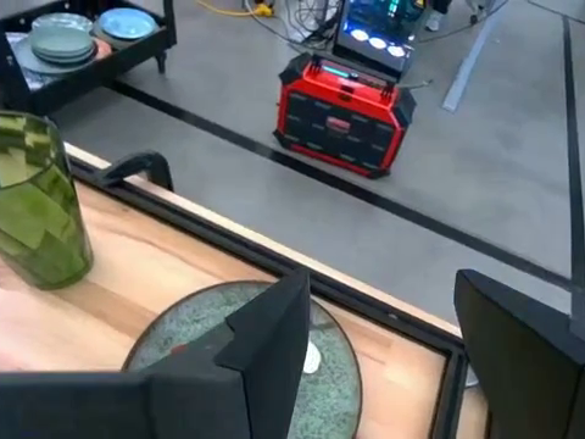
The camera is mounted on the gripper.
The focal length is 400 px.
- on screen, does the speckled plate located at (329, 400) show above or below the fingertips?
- Below
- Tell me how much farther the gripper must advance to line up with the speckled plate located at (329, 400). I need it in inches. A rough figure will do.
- 8 in
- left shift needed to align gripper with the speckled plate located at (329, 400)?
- Yes
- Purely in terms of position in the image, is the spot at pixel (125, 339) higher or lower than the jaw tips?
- Lower
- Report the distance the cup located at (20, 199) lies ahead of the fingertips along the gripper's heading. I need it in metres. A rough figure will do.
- 0.18 m
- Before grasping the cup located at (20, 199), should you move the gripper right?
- No
